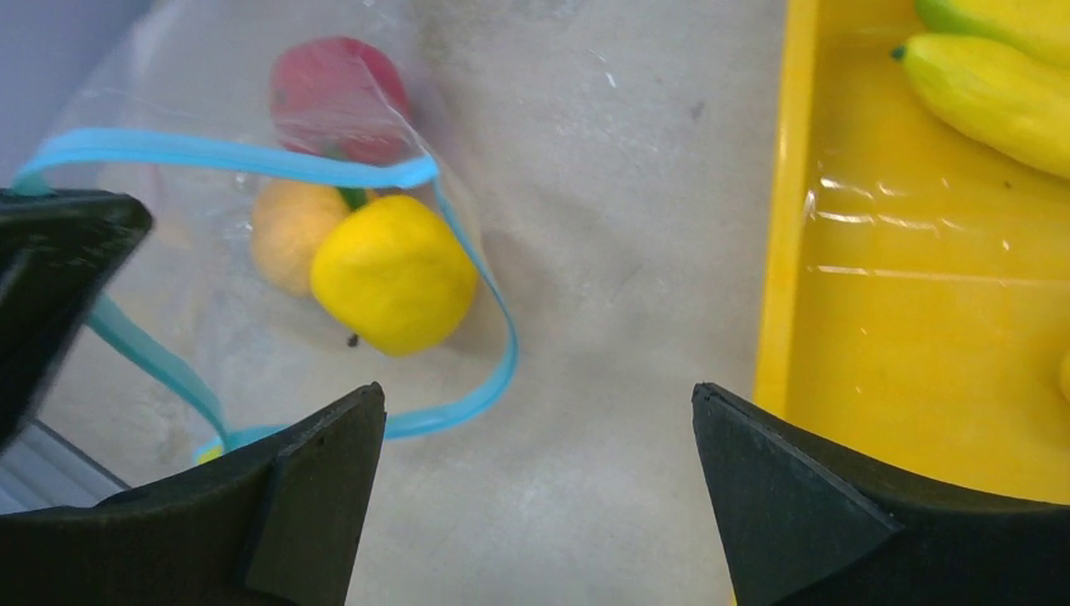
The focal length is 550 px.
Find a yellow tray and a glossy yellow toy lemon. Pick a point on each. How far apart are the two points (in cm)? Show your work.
Yellow tray: pixel (915, 314), depth ≈ 24.4 cm
Glossy yellow toy lemon: pixel (395, 277), depth ≈ 23.8 cm
Difference in the image plane ≈ 23.2 cm
Depth difference = 24.4 − 23.8 = 0.6 cm
Straight-line distance = √(difference in the image plane² + depth difference²) = √(23.2² + 0.6²) = 23.2 cm
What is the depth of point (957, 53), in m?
0.207
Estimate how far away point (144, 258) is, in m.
0.438
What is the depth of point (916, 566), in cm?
6.1
